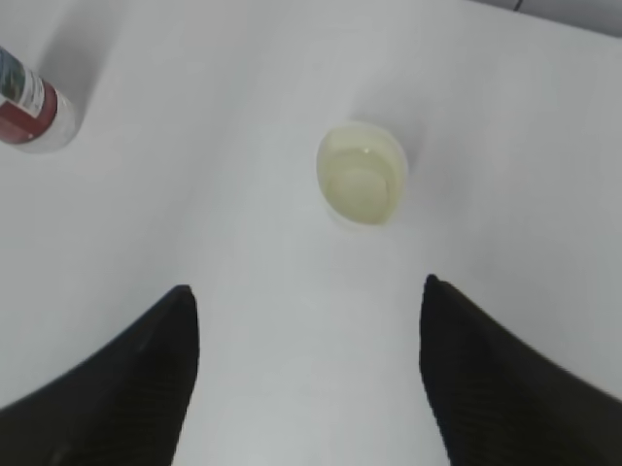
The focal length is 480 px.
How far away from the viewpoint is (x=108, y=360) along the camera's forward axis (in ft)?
0.275

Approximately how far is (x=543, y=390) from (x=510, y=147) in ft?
1.248

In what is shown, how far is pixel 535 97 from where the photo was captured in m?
0.426

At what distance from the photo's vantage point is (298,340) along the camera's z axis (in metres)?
0.396

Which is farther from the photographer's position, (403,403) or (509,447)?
(403,403)

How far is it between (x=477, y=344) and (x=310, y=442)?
12.97 inches

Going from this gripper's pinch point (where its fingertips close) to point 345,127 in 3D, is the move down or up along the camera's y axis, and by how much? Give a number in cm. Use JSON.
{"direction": "up", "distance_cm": 10.5}

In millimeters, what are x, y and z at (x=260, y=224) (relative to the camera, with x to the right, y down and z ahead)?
(-46, 8, 420)

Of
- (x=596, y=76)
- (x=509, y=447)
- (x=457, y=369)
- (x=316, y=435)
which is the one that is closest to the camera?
(x=509, y=447)

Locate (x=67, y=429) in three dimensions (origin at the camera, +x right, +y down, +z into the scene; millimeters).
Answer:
(-33, 29, 64)

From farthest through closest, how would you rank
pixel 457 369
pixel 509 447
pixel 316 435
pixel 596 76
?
pixel 596 76
pixel 316 435
pixel 457 369
pixel 509 447

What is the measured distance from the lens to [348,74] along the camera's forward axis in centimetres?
44.5

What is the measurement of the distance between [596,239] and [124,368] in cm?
41.0

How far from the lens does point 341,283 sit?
15.88 inches

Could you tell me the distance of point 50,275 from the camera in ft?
1.390

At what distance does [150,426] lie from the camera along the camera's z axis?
88 mm

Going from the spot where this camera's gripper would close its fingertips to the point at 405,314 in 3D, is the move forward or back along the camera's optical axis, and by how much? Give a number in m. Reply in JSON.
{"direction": "forward", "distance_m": 0.273}

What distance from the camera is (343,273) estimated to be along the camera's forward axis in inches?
15.95

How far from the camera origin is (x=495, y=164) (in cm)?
41.6

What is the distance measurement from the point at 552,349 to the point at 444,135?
197mm

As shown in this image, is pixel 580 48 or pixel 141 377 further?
pixel 580 48

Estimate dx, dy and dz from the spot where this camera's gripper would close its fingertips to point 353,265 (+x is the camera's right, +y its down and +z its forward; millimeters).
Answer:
(35, 17, 285)

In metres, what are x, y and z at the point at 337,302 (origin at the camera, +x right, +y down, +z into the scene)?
(0.021, 0.073, 0.400)

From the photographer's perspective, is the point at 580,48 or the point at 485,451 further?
the point at 580,48

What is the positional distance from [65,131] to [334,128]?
9.63 inches

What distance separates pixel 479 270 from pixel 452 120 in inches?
5.29

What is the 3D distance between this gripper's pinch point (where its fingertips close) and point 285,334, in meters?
0.287
